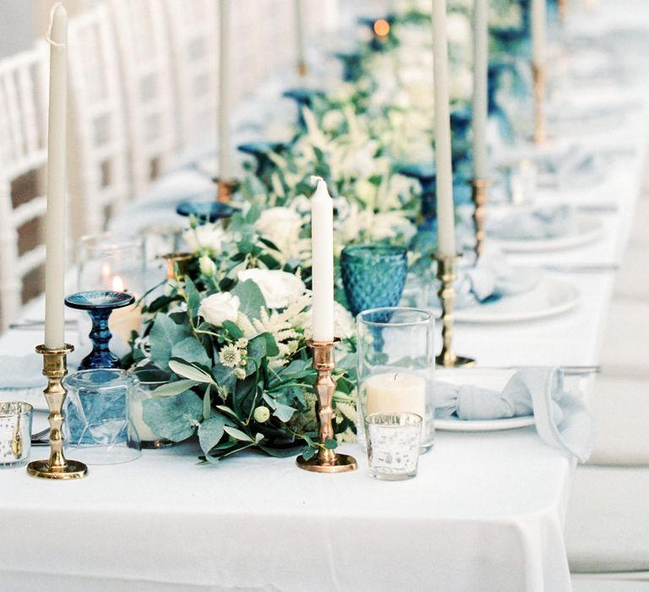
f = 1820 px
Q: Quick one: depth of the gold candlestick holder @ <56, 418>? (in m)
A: 1.9
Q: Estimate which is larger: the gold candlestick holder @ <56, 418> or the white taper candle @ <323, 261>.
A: white taper candle
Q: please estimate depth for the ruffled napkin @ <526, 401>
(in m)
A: 2.0
